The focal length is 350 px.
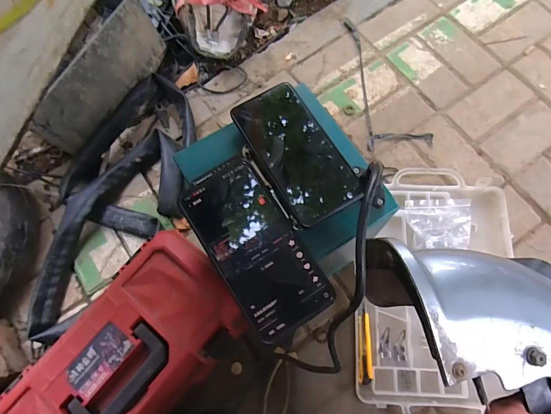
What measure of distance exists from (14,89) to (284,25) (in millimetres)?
656

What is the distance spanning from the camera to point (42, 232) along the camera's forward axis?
2.412ft

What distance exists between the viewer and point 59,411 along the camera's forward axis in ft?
1.50

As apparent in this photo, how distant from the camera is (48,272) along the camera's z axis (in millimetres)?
668

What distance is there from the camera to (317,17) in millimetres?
861

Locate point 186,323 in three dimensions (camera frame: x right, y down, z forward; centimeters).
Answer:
(-11.8, 15.7, 47.9)

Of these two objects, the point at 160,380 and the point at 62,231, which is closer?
the point at 160,380

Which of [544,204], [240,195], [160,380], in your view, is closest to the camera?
[240,195]

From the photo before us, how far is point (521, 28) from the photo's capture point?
0.78 metres

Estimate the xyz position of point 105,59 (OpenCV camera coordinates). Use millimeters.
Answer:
(-320, -280, 683)

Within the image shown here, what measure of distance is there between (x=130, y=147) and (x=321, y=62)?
0.48 metres

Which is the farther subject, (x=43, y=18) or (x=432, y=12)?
(x=432, y=12)

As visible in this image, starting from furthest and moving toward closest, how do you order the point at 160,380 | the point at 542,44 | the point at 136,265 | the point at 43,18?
the point at 542,44 → the point at 136,265 → the point at 160,380 → the point at 43,18

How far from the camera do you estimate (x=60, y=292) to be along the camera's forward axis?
0.68 m

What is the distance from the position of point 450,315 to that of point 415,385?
40.5cm

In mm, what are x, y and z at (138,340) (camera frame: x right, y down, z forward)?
(-181, 177, 478)

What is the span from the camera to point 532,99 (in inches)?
28.77

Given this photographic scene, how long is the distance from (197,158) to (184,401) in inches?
16.13

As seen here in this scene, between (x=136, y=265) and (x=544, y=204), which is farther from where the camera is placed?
(x=544, y=204)

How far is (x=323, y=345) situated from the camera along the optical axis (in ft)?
2.02

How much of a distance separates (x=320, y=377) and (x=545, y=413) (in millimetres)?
388

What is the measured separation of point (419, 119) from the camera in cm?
74.3

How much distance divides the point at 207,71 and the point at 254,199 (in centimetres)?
62.2
